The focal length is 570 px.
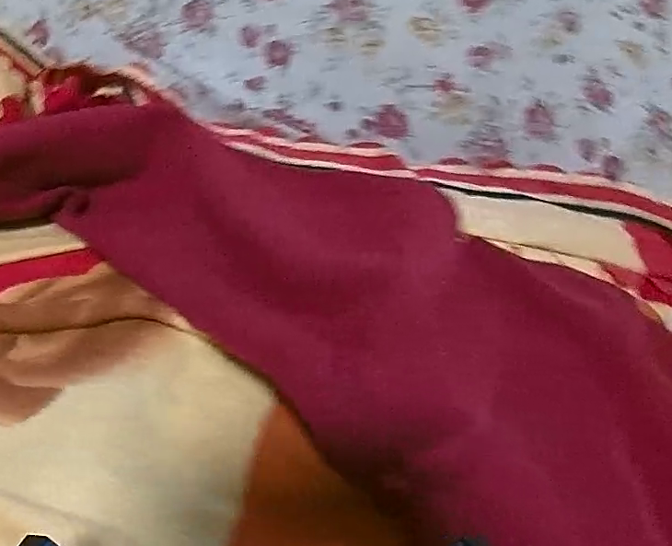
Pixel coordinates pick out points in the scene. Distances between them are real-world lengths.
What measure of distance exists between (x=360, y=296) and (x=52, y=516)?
11.7cm

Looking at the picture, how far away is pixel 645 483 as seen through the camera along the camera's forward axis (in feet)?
0.563

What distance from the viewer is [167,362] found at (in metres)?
0.198

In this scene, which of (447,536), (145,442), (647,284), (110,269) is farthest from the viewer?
(647,284)

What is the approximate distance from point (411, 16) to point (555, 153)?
0.477 ft

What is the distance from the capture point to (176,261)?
0.759 ft

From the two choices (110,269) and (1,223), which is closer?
(110,269)

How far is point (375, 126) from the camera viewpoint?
40.3cm

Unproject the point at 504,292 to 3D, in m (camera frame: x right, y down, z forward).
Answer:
(0.082, 0.007, 0.268)

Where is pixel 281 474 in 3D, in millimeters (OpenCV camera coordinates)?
(-17, 63, 168)

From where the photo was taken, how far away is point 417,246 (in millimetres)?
208

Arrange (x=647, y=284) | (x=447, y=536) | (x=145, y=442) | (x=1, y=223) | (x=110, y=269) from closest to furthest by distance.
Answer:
(x=447, y=536) → (x=145, y=442) → (x=110, y=269) → (x=1, y=223) → (x=647, y=284)

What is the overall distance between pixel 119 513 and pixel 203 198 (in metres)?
0.163

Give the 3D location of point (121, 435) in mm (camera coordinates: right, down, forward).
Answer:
(-68, 51, 165)

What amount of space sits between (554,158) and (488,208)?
2.93 inches

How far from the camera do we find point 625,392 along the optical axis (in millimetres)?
210

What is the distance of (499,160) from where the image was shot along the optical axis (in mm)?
403

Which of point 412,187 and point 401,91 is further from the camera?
point 401,91

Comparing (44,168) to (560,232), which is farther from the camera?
(560,232)

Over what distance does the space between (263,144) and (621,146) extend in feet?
0.896

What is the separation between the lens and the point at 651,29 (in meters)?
0.393

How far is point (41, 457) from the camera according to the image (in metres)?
0.150

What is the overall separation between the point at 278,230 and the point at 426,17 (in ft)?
0.860
